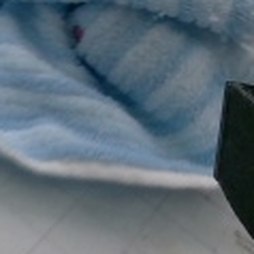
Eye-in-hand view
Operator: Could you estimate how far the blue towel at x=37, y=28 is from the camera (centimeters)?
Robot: 19.2 cm
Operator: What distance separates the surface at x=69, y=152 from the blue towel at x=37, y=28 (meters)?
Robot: 0.060 m
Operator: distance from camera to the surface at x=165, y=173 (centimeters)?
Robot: 17.2 cm
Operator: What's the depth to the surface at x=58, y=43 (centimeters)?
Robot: 19.4 cm
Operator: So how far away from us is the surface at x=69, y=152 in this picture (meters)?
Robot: 0.165 m
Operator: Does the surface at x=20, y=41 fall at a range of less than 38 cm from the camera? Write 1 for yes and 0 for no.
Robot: 1
